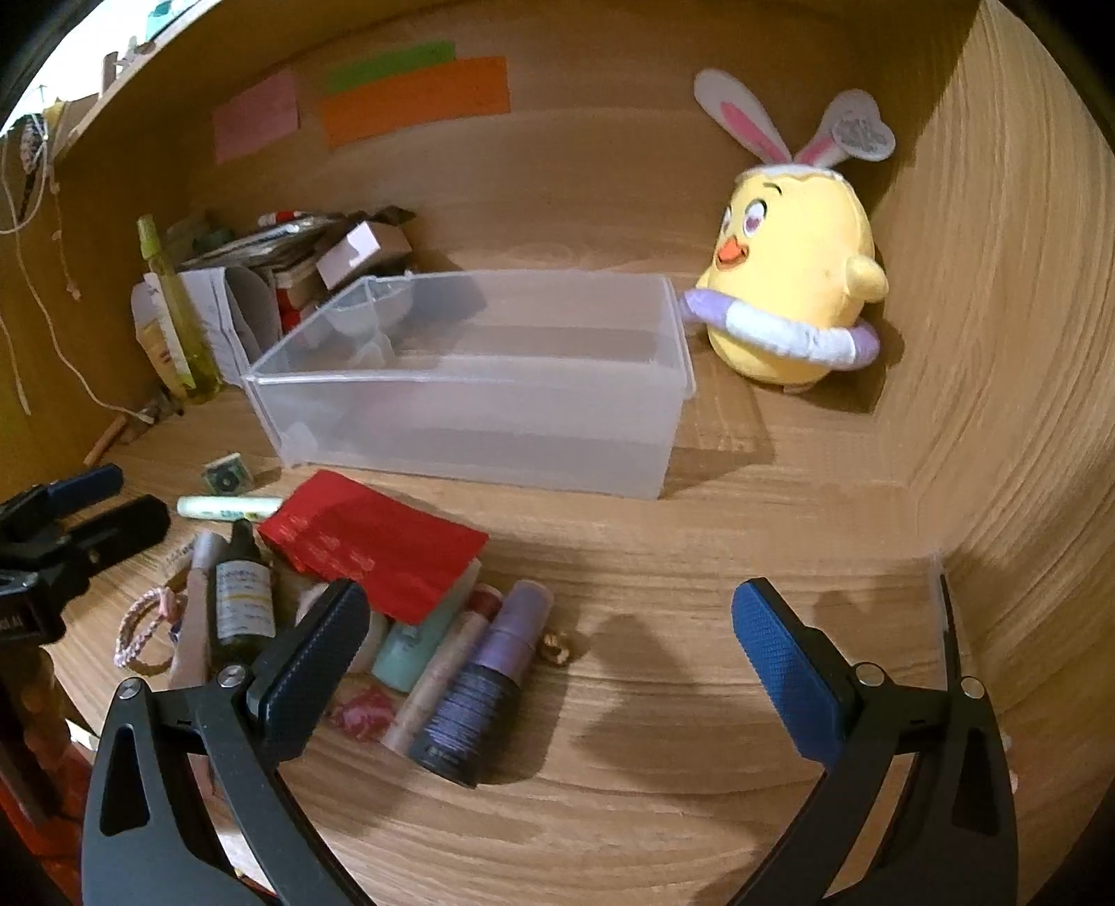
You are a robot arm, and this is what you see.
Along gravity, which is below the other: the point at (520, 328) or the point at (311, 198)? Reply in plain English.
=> The point at (520, 328) is lower.
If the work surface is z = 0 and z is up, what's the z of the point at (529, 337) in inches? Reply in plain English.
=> Its height is 0.7 inches.
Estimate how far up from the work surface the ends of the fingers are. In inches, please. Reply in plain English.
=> The tips are 2.4 inches up.
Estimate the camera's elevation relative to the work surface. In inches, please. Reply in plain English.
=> It's 6.9 inches up.
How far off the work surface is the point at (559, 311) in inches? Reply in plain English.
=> It's 1.7 inches up.
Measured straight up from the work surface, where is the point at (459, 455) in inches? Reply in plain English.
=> It's 0.9 inches up.
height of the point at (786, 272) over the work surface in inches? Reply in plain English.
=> Its height is 4.1 inches.
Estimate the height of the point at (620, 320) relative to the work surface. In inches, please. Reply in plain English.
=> Its height is 1.5 inches.
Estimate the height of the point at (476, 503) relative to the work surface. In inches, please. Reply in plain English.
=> It's 0.0 inches up.
